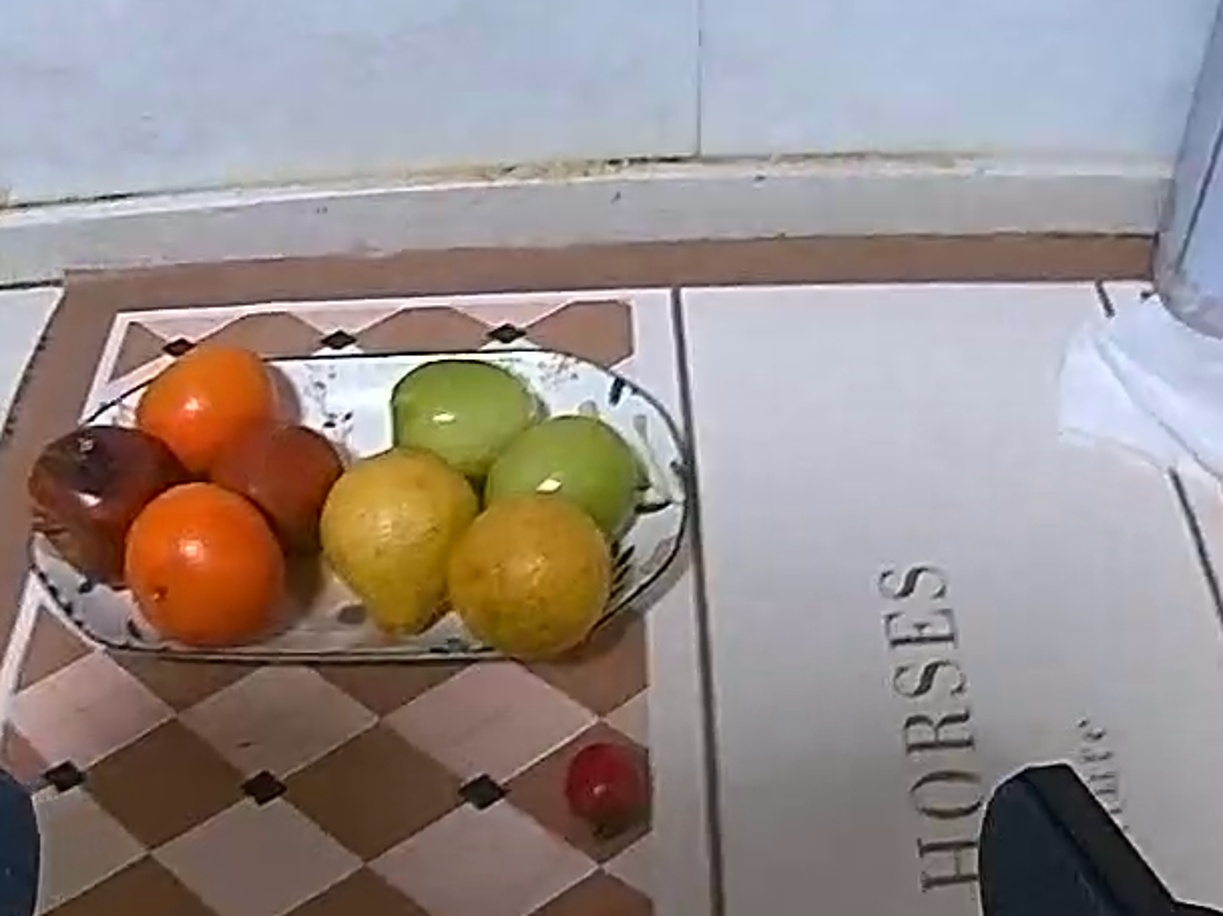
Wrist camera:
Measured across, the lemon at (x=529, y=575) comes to 5.6 centimeters.
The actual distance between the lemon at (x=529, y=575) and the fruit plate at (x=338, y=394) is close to 17.8 centimeters.
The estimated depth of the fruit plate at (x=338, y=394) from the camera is 56.4 centimeters.
